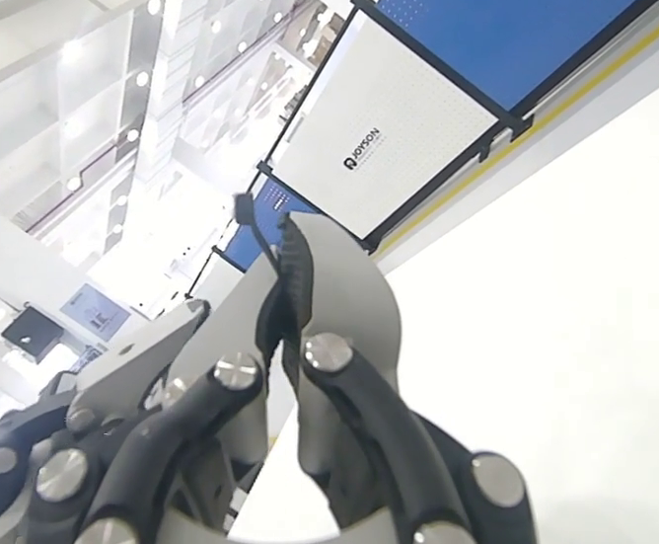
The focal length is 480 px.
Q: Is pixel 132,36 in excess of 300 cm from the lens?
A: yes
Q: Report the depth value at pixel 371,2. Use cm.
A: It's roughly 213.9 cm from the lens.
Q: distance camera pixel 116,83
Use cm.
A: It's roughly 730.4 cm from the lens.
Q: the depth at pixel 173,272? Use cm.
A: The camera is 775.7 cm from pixel 173,272.
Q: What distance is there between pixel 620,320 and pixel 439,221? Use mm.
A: Approximately 2205 mm.
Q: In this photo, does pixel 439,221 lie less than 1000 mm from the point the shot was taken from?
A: no
